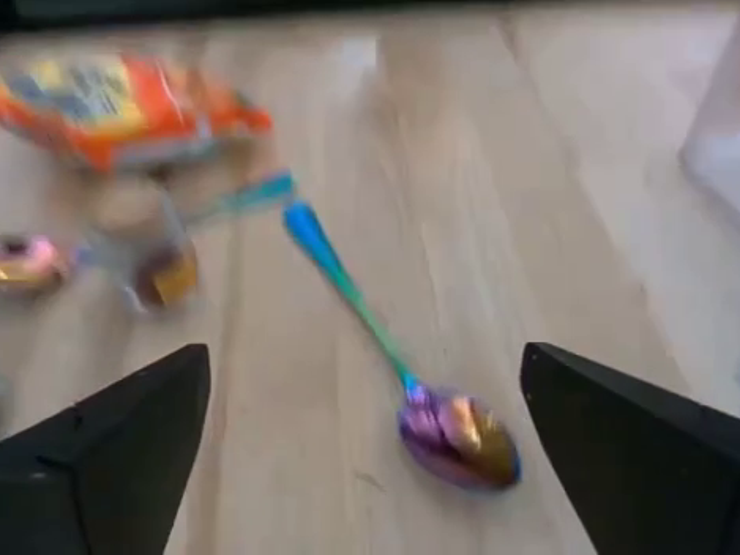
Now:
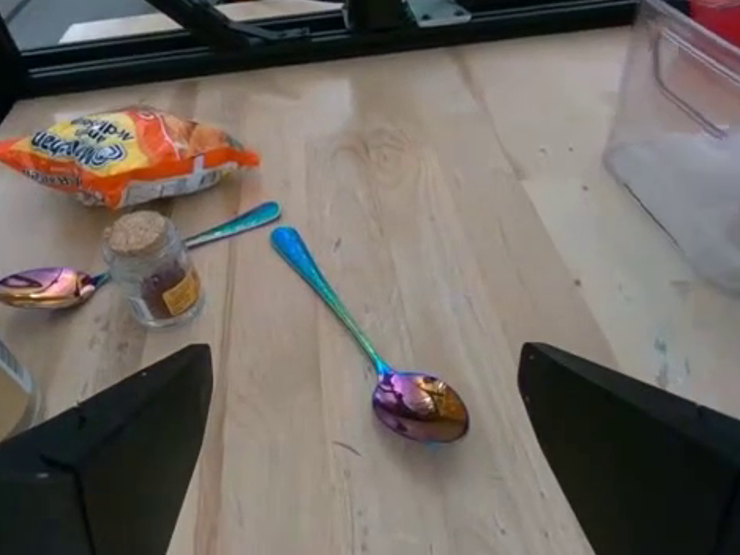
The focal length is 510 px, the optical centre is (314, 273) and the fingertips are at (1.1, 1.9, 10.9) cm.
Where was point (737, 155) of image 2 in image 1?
out of view
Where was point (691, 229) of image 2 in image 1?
out of view
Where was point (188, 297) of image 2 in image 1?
[185, 284]
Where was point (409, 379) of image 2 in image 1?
[447, 403]
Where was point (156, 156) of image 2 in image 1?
[155, 115]
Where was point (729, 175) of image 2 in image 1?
out of view
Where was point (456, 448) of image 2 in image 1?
[504, 501]
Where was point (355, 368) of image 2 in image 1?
[379, 380]
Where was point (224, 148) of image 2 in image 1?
[234, 109]
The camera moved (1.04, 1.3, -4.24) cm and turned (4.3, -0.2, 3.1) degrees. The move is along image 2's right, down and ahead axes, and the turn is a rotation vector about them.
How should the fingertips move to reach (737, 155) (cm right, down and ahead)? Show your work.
Match in image 1: out of view, so can't triangulate
Depth ≈ 23.3 cm
Right of the camera ≈ 19.6 cm
Down from the camera ≈ -5.5 cm
Offset = (right, down, depth) - fingertips = (19.6, -5.5, 23.3) - (1.1, 1.9, 10.9) = (18.5, -7.4, 12.4) cm
Would closing now pinch that exact spot? no
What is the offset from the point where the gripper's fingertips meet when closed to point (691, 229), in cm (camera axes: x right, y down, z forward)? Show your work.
Match in image 1: out of view, so can't triangulate
Depth ≈ 28.1 cm
Right of the camera ≈ 21.1 cm
Down from the camera ≈ -2.5 cm
Offset = (right, down, depth) - fingertips = (21.1, -2.5, 28.1) - (1.1, 1.9, 10.9) = (20.0, -4.4, 17.2) cm
Would closing now pinch that exact spot? no
